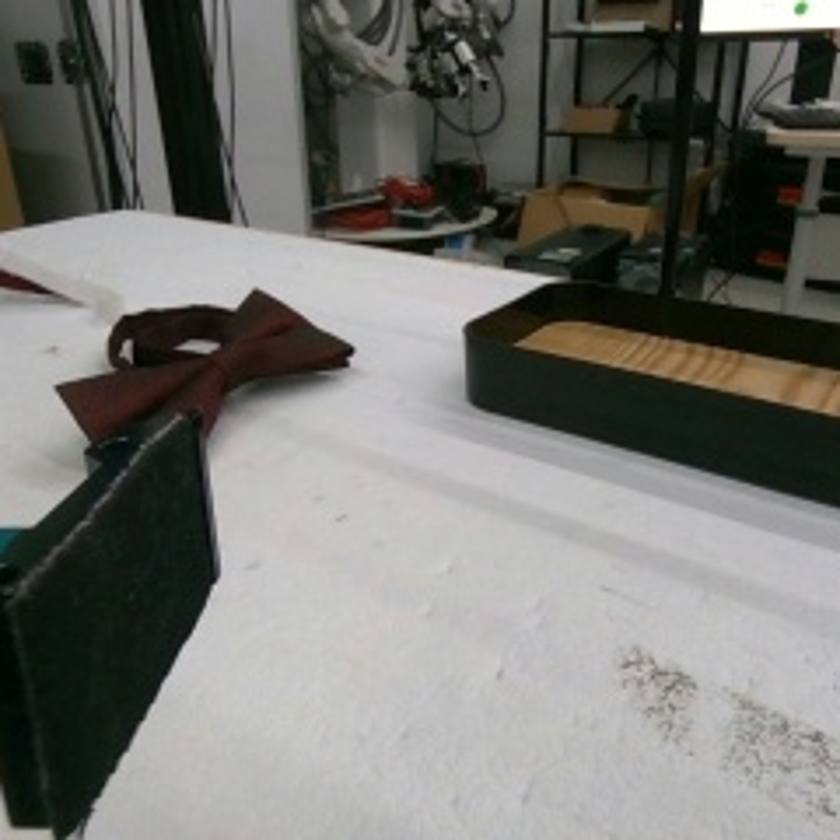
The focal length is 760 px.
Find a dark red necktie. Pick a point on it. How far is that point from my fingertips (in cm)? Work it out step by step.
Where the fingertips would meet: pixel (512, 462), depth ≈ 11.2 cm
Dark red necktie: pixel (176, 379), depth ≈ 28.4 cm
Ahead = object depth - fingertip depth = 28.4 - 11.2 = 17.2 cm
Right of the fingertips ≈ -11.2 cm
Down from the fingertips ≈ -2.1 cm
Straight-line distance = sqrt(ahead^2 + right^2 + down^2) = sqrt(17.2^2 + (-11.2)^2 + (-2.1)^2) = 20.6 cm
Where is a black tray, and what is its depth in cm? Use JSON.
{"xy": [775, 446], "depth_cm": 24.6}
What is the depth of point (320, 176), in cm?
309.5
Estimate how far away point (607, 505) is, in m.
0.246
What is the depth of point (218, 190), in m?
1.476
